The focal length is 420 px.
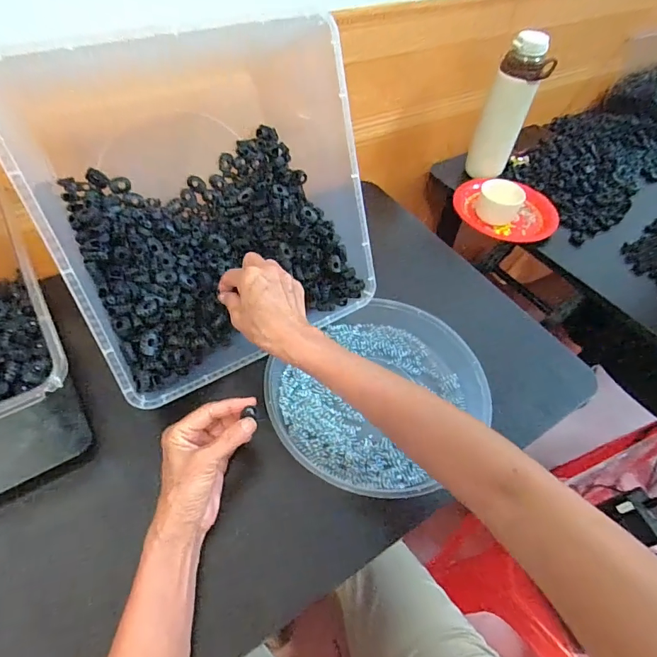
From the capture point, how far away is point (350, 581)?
0.581 m

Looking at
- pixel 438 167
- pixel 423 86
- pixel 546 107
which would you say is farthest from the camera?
pixel 546 107

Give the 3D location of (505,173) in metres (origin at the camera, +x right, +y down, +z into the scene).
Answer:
(0.323, -0.284, 0.771)

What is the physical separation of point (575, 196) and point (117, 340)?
0.757 meters

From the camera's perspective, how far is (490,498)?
0.305m

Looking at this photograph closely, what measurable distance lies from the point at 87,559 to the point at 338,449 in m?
0.284

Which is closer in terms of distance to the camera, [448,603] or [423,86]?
[448,603]

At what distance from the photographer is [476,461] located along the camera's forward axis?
31.2cm

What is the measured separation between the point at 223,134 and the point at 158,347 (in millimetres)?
271

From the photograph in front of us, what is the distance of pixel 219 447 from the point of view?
0.366 metres

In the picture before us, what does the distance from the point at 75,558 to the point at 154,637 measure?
19.3 cm

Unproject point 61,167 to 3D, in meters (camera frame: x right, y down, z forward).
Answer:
(-0.272, -0.164, 0.429)

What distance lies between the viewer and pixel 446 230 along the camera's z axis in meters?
0.865

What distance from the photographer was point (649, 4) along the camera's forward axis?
0.803 meters

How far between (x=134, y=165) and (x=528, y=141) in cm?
79.5

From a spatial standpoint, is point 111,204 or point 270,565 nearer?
point 270,565

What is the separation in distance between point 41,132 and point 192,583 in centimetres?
44.0

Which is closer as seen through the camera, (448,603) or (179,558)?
(179,558)

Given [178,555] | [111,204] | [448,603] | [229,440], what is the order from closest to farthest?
[178,555], [229,440], [111,204], [448,603]

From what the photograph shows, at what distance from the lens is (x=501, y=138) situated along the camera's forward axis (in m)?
0.689

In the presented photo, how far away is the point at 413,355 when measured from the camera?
51.6 centimetres

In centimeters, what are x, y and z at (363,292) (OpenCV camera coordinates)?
(4.3, -4.4, 51.3)

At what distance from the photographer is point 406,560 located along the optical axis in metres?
0.593
